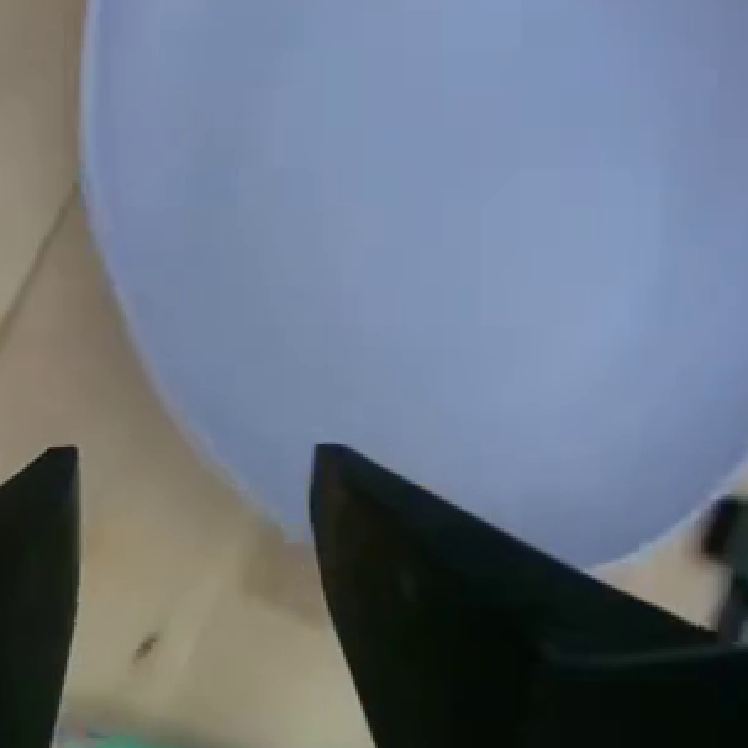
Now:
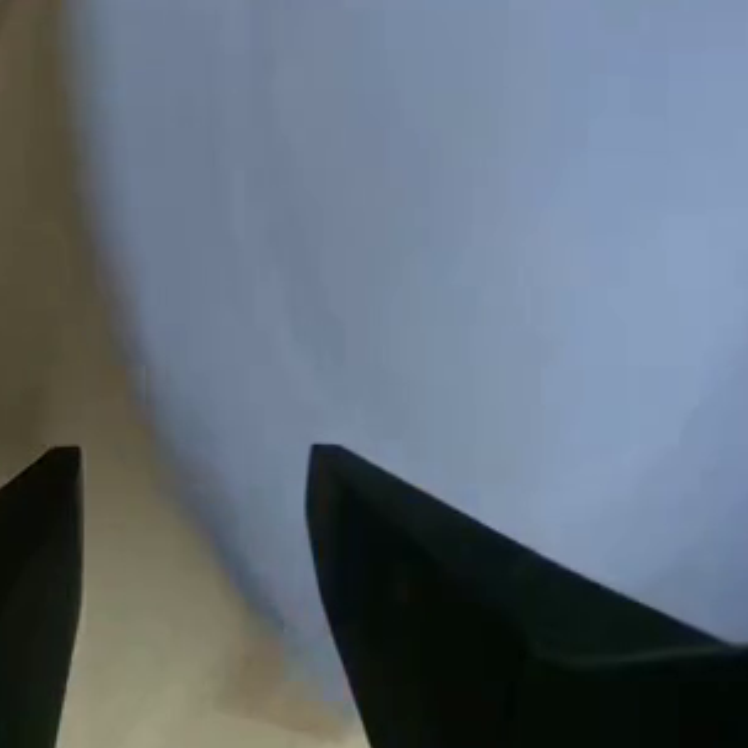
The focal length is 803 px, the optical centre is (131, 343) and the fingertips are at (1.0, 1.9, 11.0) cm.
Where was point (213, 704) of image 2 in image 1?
[239, 590]
